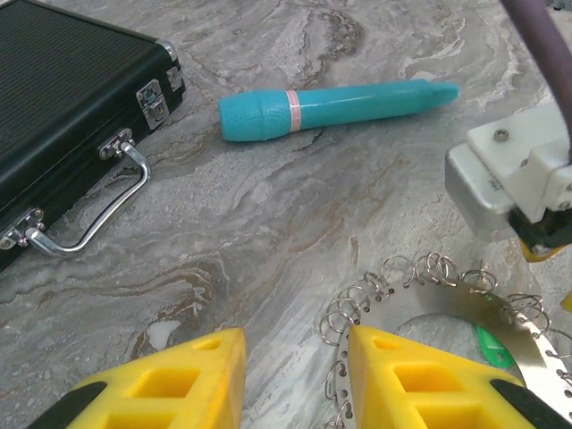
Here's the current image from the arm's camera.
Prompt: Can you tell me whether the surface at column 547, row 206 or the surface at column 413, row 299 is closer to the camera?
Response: The surface at column 547, row 206 is closer.

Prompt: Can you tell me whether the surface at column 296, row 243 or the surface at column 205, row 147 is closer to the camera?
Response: The surface at column 296, row 243 is closer.

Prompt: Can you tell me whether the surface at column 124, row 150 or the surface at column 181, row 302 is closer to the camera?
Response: The surface at column 181, row 302 is closer.

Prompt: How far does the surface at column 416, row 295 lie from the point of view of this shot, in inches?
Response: 9.7 in or so.

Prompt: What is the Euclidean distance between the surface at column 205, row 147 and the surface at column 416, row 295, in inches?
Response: ~8.8 in

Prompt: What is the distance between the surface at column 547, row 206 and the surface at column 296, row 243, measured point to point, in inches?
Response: About 6.8 in apart.

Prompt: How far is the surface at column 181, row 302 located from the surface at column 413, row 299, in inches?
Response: About 6.4 in apart.

